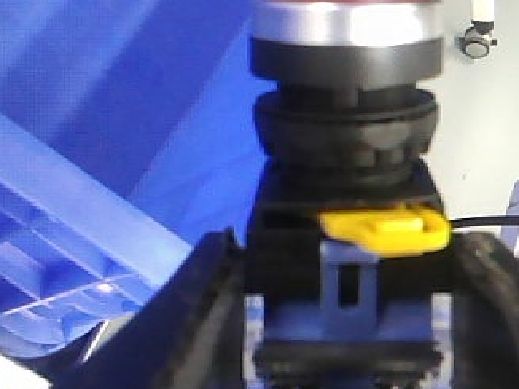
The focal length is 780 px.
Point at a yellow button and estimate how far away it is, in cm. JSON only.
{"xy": [414, 230], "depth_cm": 11.3}
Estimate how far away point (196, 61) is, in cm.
42.9
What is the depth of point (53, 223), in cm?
21.2
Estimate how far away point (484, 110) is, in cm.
168.6
